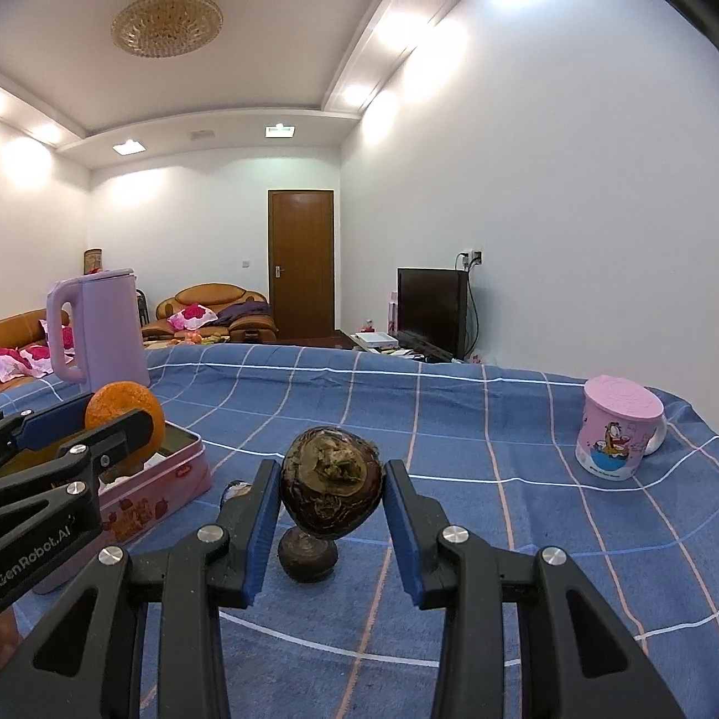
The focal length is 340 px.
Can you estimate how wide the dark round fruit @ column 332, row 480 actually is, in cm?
About 4 centimeters.

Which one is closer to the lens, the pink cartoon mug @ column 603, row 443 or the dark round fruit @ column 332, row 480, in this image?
The dark round fruit.

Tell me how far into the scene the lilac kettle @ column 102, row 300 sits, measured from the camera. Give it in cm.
About 44 centimeters.

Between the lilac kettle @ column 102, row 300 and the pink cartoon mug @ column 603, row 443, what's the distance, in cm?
About 69 centimeters.

